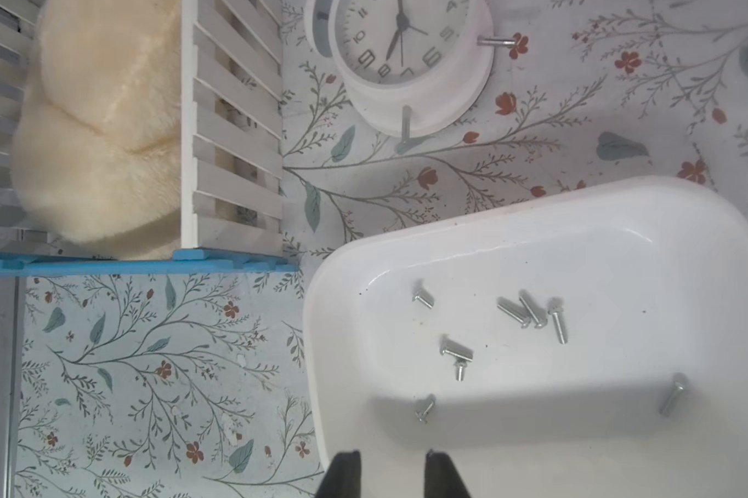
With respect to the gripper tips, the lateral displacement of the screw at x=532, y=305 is 98mm to the right.
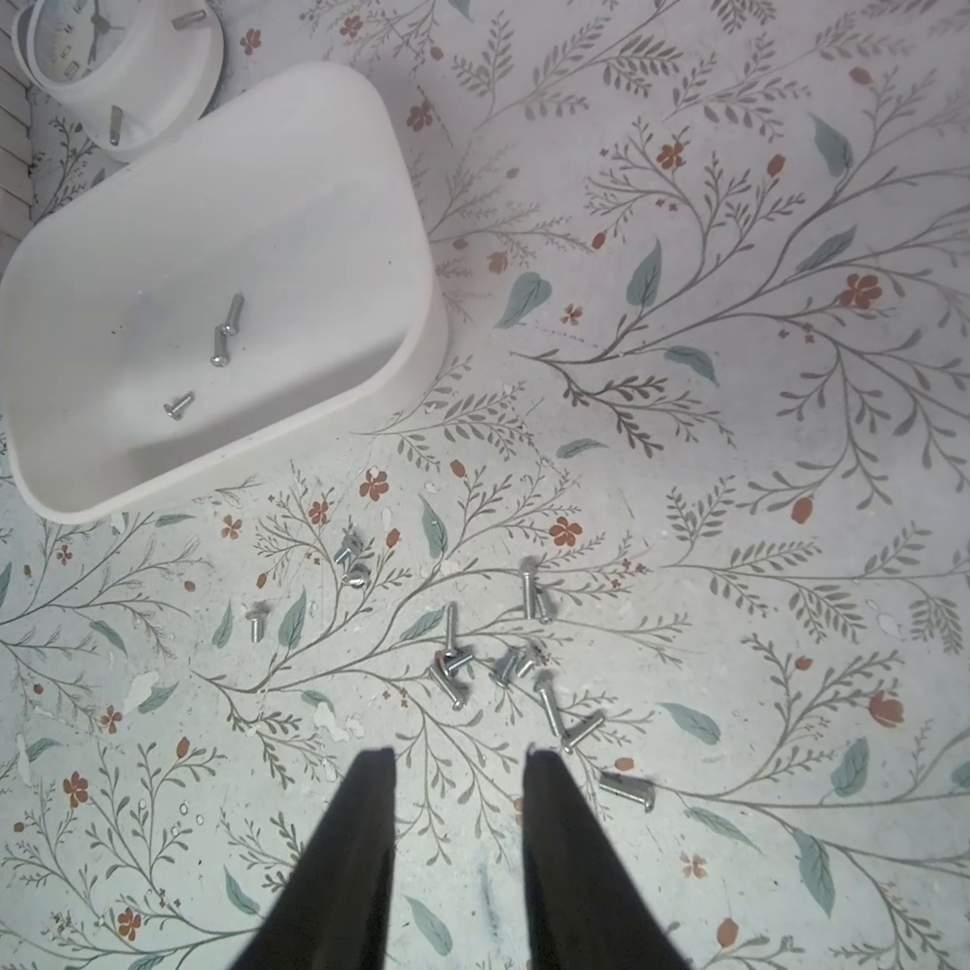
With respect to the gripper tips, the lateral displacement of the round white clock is 196mm to the left.
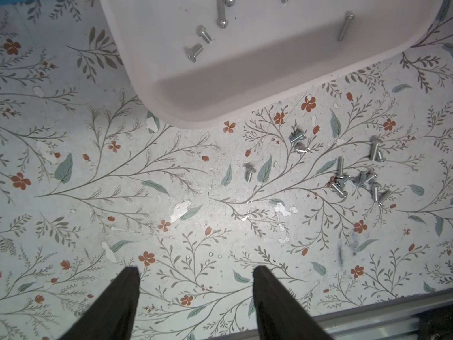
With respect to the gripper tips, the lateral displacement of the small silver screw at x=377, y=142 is 205mm to the right.
